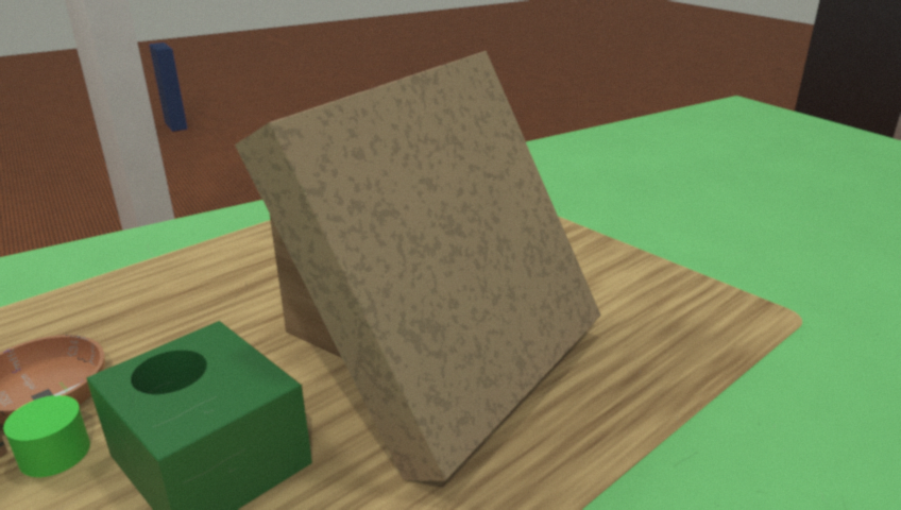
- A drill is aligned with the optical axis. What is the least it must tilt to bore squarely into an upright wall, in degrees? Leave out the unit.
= 28
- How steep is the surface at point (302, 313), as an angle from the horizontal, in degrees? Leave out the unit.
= 90
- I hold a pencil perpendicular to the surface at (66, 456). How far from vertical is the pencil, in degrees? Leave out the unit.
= 90
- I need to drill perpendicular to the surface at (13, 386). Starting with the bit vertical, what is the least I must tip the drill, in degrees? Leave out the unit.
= 0
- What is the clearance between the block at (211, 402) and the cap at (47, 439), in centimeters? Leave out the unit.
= 1.1
